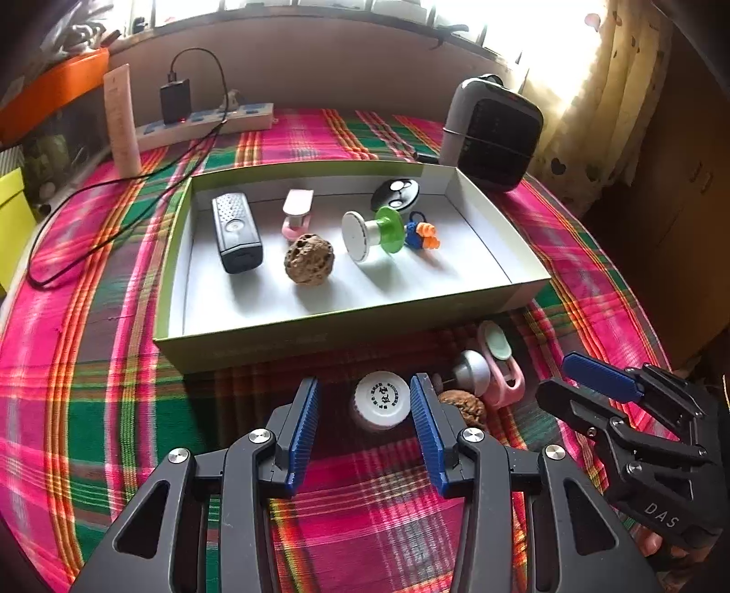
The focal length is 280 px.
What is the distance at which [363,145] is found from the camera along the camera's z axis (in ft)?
1.050

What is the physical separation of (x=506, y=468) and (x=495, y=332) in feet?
0.326

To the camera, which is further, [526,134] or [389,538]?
[526,134]

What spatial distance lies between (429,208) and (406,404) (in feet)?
0.615

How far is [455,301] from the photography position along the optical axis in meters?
0.144

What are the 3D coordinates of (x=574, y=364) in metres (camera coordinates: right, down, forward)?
(0.130, 0.034, 0.136)

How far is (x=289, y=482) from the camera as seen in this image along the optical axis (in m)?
0.064

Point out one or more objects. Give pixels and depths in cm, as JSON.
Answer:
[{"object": "pink clip", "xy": [500, 370], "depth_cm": 13.9}, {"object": "silver knob", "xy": [475, 372], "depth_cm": 13.1}, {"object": "rough walnut", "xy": [309, 258], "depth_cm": 14.9}, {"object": "box", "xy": [256, 351], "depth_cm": 12.5}, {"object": "white bottle cap", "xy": [382, 400], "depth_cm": 12.4}, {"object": "black remote", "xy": [236, 231], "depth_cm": 15.5}]

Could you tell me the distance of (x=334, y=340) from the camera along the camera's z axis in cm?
13.8

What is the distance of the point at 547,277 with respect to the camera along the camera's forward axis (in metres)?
0.168

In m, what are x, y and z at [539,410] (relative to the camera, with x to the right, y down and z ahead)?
(0.112, 0.064, 0.147)

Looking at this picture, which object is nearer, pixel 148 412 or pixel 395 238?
pixel 148 412

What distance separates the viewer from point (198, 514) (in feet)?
0.172

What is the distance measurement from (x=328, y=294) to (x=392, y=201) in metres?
0.101

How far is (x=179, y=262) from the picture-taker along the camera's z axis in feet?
0.468

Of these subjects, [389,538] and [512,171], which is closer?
[389,538]

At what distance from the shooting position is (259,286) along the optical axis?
0.162 meters

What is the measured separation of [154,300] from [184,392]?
0.068 meters
